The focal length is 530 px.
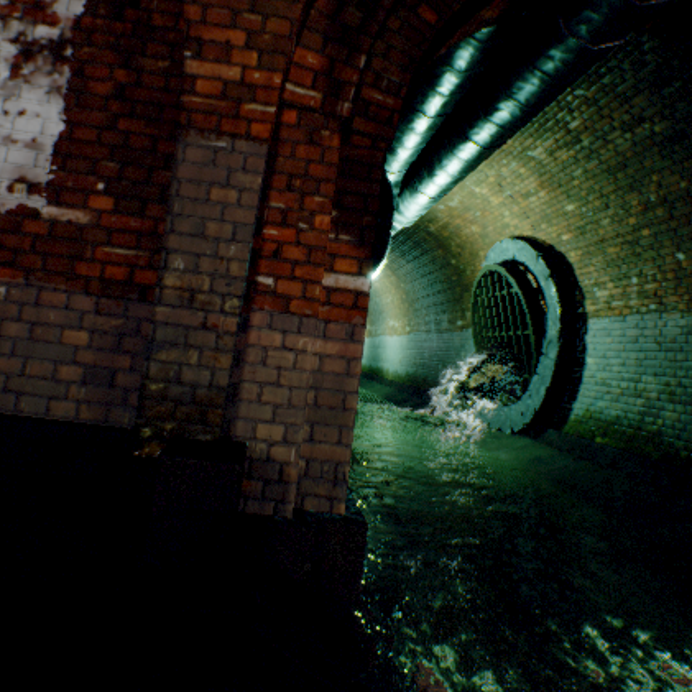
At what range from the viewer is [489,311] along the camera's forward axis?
32.9 ft

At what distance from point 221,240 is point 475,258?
9441 mm

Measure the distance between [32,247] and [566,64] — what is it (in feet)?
13.2

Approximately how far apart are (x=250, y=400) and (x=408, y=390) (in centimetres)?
1413

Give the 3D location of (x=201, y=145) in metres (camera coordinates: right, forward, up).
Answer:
(-0.75, 2.57, 1.04)

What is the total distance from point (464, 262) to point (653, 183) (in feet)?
19.6

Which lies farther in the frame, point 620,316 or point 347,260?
point 620,316

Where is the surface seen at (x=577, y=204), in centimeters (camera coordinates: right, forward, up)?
(325, 740, 201)

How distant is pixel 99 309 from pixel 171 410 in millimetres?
684

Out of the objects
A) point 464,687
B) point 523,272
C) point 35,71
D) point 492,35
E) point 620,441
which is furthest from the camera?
point 523,272

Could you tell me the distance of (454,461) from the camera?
8286 mm

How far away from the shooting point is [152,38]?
8.96 ft

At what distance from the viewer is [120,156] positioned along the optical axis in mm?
2717

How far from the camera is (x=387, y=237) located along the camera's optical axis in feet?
28.2

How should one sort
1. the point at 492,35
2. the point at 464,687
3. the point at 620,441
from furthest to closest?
the point at 620,441 > the point at 492,35 > the point at 464,687

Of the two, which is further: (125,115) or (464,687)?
(125,115)

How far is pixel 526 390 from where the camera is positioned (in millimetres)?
8880

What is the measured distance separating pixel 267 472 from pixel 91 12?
2.71 m

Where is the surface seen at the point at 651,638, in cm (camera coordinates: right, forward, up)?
(180, 349, -171)

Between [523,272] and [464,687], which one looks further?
[523,272]

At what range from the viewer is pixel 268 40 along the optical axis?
2.57 meters

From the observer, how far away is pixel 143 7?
8.93 ft

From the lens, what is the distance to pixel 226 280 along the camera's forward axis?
8.58 feet
